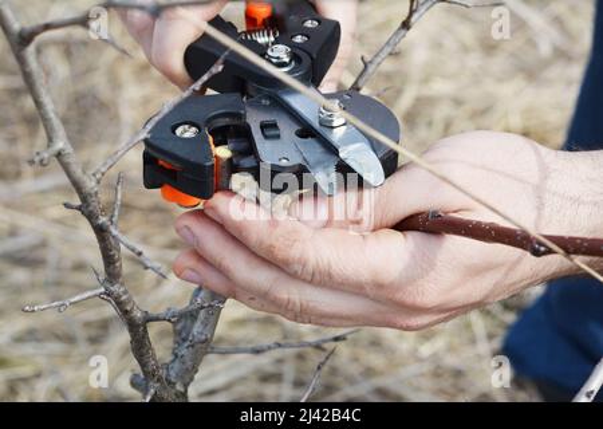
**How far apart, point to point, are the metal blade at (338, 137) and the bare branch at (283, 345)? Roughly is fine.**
Between the metal blade at (338, 137) and the bare branch at (283, 345), the distance is 0.12 m.

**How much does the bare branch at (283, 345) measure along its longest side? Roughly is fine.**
The real-world length of the bare branch at (283, 345) comes to approximately 0.07 m.

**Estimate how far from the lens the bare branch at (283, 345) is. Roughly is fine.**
In camera coordinates, the bare branch at (283, 345) has a depth of 0.70 m.

